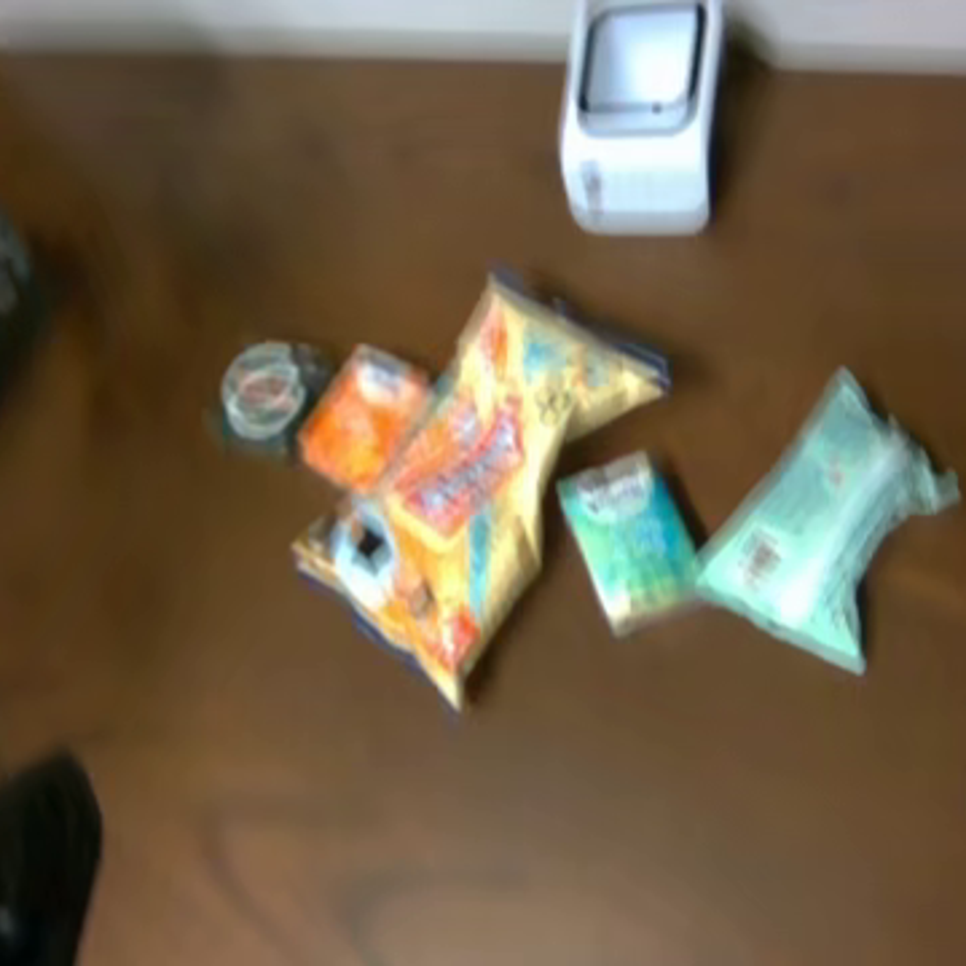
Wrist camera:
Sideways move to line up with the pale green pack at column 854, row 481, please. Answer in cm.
right by 15.6cm
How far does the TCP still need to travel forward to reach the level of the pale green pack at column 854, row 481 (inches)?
about 11.7in
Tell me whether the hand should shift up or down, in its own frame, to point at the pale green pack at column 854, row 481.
down
